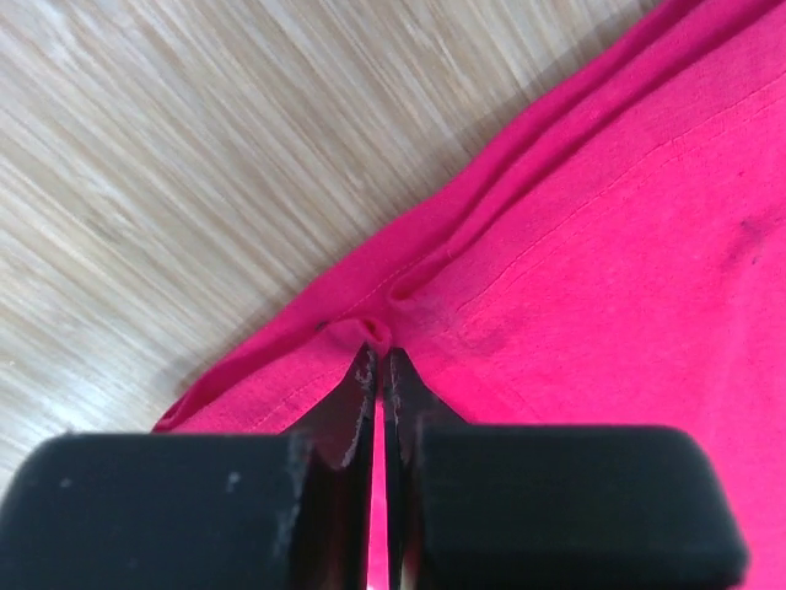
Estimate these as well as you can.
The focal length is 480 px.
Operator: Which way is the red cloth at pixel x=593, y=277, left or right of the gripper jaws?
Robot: Right.
